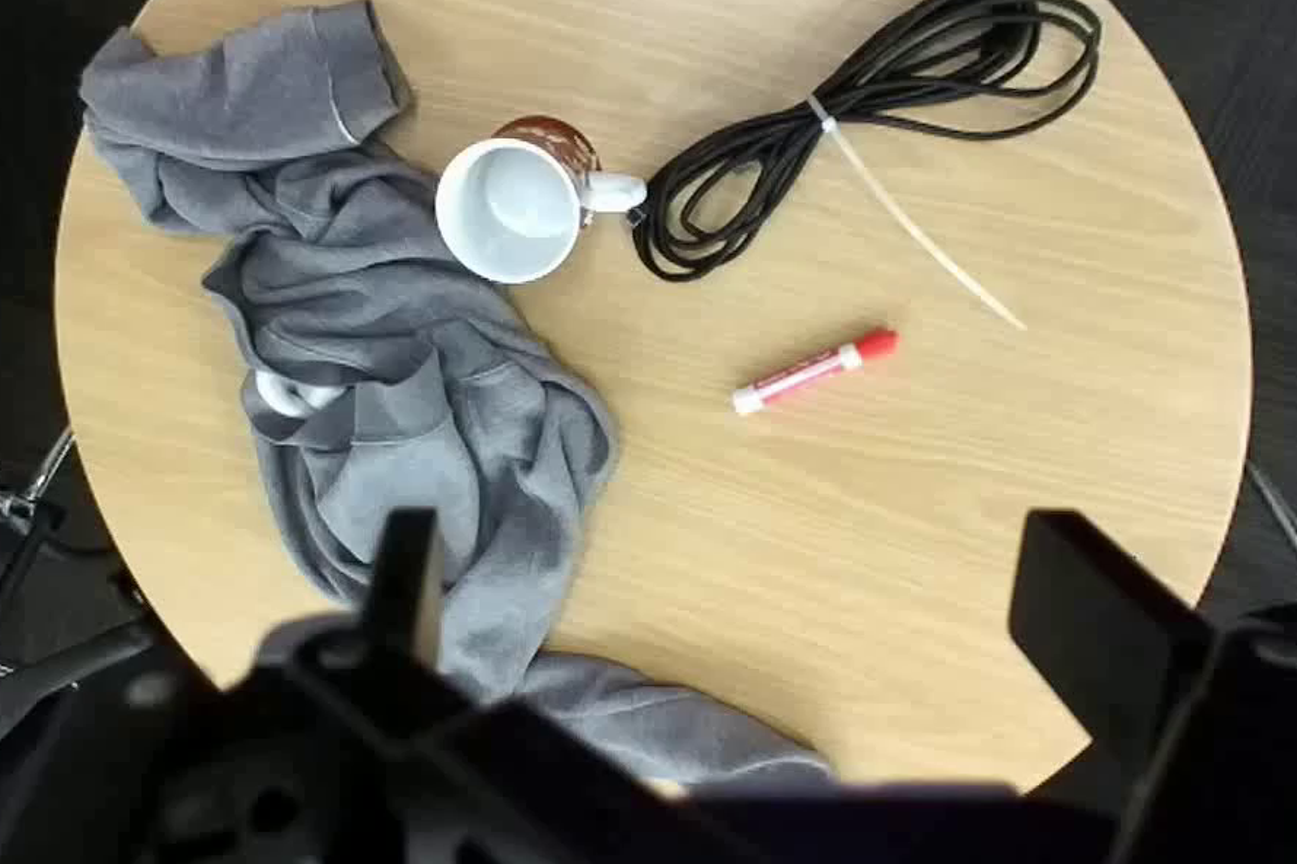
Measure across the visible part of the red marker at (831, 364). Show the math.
True size: about 11.9 cm
Opposite edges: (734, 406), (897, 336)
Size in the image = sqrt((897 - 734)^2 + (406 - 336)^2) = 177 px
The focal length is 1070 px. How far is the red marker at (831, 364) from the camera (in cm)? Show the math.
Depth = focal length * true size / size in the image = 1070 * 11.9 / 177 = 71.9 cm
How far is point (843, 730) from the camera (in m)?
0.880
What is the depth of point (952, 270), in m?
0.713
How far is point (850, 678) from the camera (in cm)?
85.8
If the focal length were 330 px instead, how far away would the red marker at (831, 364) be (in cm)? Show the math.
Depth = focal length * true size / size in the image = 330 * 11.9 / 177 = 22.2 cm
